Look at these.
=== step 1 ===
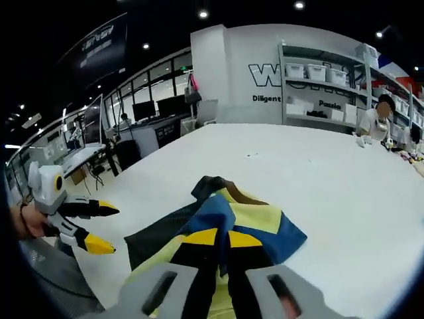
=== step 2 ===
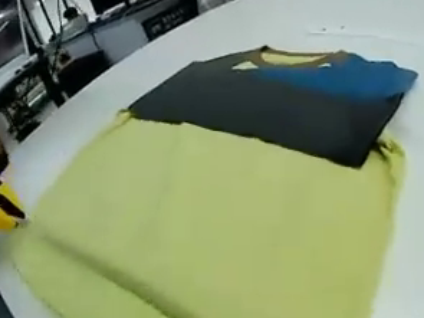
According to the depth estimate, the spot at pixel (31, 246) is 27 cm from the camera.
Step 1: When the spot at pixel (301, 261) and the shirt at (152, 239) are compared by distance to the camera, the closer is the spot at pixel (301, 261).
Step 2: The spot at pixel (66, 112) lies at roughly 56 cm from the camera.
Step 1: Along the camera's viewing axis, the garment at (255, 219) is 23 cm out.
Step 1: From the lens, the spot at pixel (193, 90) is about 235 cm away.
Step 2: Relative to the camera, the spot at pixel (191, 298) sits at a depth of 17 cm.
